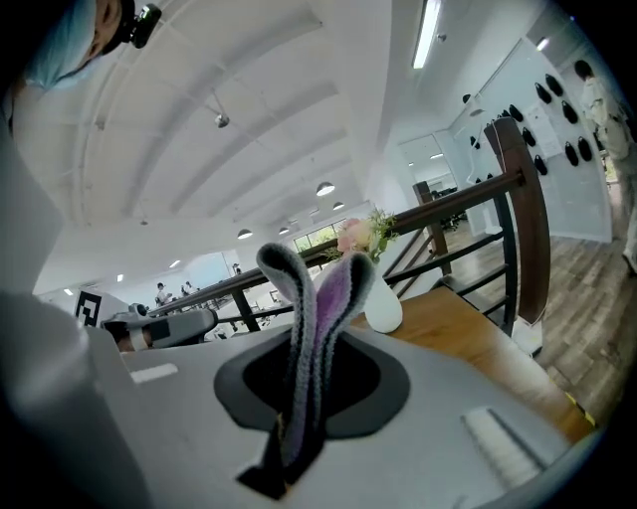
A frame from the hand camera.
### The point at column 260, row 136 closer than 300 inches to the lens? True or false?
true

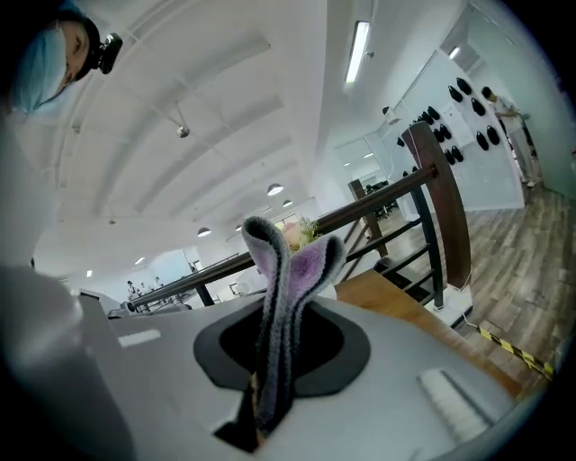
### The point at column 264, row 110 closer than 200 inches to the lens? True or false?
true

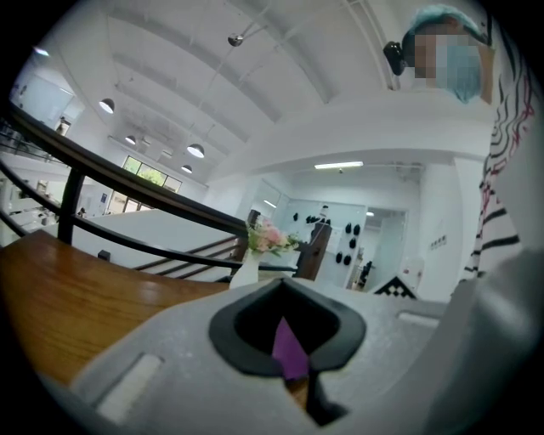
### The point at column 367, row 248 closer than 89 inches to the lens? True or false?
false

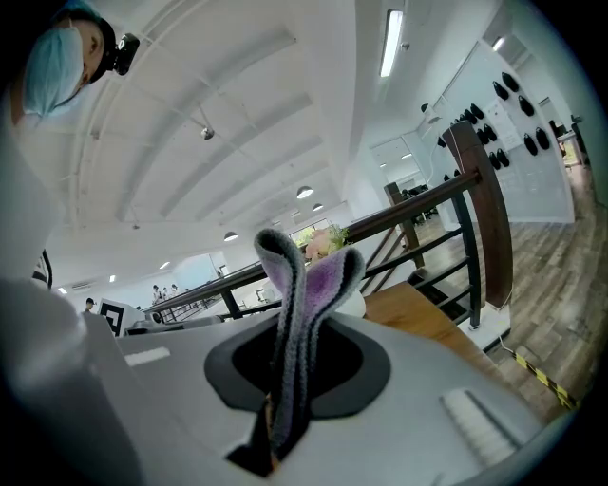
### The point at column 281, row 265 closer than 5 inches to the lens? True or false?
true

